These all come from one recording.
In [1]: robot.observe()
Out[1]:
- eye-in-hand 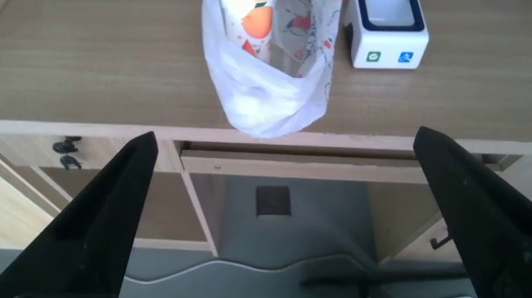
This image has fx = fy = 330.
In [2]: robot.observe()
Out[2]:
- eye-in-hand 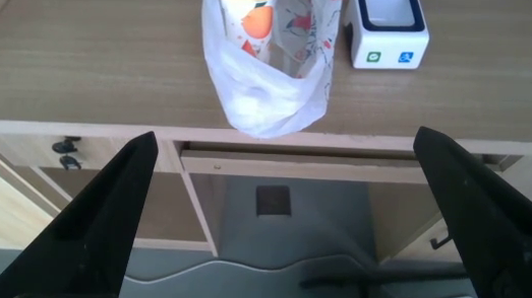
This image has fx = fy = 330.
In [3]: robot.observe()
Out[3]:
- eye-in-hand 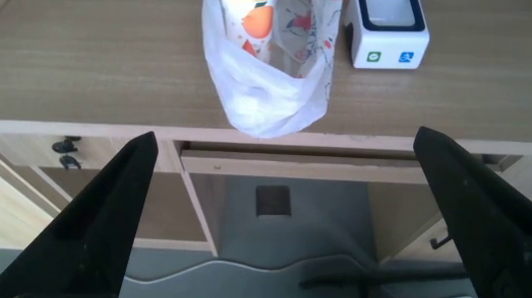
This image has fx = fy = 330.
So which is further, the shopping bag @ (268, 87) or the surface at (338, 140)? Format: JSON {"estimate": "surface at (338, 140)"}
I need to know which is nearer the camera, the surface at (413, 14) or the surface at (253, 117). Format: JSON {"estimate": "surface at (253, 117)"}
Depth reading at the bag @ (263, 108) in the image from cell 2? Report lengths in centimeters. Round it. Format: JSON {"estimate_cm": 35}
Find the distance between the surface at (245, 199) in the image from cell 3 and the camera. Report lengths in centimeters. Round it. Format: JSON {"estimate_cm": 112}
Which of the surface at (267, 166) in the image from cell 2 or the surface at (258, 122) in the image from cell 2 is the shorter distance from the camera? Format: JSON {"estimate": "surface at (258, 122) in the image from cell 2"}
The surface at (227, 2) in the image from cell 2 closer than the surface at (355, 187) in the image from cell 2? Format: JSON {"estimate": true}
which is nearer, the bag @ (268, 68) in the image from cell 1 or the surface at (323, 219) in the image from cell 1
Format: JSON {"estimate": "bag @ (268, 68) in the image from cell 1"}
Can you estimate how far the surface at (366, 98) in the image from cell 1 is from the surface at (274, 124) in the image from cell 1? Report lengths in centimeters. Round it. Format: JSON {"estimate_cm": 15}
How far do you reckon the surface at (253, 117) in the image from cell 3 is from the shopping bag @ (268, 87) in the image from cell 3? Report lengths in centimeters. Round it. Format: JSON {"estimate_cm": 4}
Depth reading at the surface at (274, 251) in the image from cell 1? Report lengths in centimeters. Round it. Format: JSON {"estimate_cm": 103}
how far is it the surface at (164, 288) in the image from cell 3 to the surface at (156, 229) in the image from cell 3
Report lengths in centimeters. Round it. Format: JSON {"estimate_cm": 18}
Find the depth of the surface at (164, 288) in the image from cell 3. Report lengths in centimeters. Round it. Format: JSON {"estimate_cm": 95}
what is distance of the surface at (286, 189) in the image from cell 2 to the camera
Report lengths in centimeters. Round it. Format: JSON {"estimate_cm": 115}
